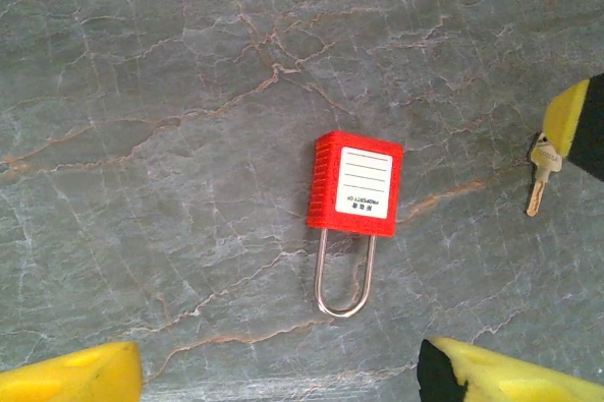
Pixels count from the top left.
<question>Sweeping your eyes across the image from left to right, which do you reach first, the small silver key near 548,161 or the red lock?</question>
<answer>the red lock</answer>
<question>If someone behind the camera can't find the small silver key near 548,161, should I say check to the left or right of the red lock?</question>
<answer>right</answer>
